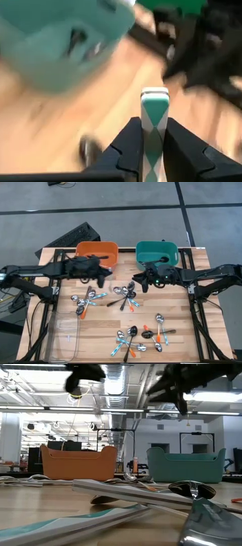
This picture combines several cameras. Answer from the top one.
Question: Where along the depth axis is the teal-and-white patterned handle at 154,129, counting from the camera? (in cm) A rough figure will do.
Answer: Approximately 9 cm.

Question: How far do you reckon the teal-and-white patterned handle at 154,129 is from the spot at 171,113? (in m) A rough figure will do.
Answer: I get 0.44 m.

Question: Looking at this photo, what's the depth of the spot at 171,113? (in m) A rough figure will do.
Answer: About 0.52 m from the camera.

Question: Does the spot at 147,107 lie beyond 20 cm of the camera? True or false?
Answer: False.

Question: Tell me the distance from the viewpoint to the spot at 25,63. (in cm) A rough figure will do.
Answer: Close to 38 cm.

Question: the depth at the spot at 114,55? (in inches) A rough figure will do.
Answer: It's 23 in away.

